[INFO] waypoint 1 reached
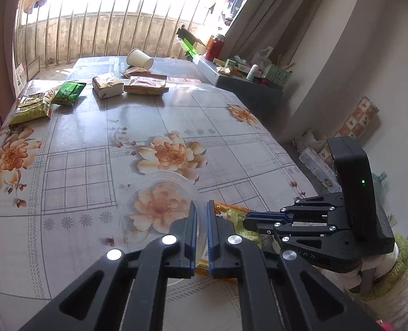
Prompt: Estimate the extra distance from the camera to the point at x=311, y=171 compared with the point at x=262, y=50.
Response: 0.310 m

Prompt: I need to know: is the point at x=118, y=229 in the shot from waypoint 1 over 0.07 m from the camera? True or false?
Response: True

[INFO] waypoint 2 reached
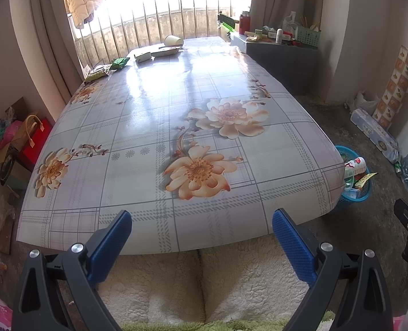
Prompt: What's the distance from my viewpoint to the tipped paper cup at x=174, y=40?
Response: 0.705 m

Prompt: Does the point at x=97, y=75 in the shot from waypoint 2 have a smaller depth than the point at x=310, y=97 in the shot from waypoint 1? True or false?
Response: True

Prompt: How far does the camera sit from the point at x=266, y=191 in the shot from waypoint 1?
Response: 0.272 m

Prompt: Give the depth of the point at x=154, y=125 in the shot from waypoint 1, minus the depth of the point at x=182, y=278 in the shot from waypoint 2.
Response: 0.099 m

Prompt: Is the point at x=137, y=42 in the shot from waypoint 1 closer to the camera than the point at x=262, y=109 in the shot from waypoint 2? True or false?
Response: False

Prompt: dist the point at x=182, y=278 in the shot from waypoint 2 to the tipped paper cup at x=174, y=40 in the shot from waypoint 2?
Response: 0.928 m

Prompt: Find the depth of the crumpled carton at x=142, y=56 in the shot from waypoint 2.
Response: 0.500 m

